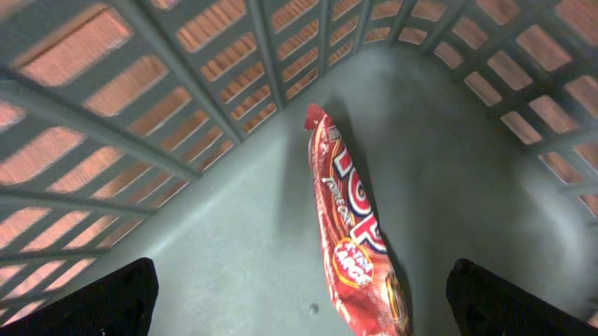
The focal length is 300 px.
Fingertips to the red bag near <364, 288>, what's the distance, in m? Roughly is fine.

0.10 m

